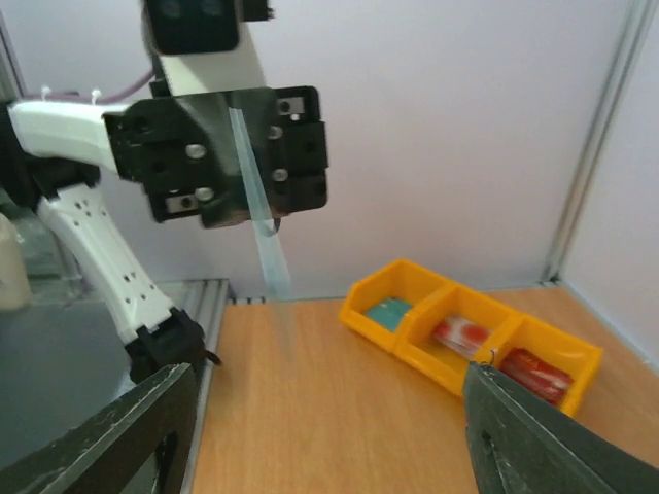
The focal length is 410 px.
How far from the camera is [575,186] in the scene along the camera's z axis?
0.810 metres

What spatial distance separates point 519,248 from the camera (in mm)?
878

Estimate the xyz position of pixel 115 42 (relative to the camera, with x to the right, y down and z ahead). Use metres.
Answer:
(-0.330, -0.315, 0.627)

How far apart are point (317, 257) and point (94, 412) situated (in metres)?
0.465

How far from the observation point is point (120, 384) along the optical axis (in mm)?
598

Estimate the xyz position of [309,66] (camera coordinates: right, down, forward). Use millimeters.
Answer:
(-28, -292, 664)

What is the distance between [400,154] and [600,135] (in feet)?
1.244

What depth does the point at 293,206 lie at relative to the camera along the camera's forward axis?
0.746 ft

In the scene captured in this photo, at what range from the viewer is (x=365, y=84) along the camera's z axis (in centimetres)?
68.6

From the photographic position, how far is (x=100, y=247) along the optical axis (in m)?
0.485

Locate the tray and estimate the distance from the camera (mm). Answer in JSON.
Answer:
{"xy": [412, 350], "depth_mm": 618}

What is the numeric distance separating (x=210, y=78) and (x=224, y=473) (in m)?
0.470

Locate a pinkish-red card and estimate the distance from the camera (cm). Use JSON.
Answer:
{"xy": [464, 336], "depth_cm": 67.3}

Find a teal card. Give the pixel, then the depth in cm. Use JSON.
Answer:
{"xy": [389, 312], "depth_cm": 74.4}

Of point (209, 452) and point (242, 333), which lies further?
point (242, 333)

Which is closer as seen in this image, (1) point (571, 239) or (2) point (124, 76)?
(2) point (124, 76)

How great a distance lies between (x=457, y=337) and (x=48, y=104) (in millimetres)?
636

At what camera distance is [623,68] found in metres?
0.694

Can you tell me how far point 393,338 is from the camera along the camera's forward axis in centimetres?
63.8

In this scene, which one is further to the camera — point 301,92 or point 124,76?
point 124,76
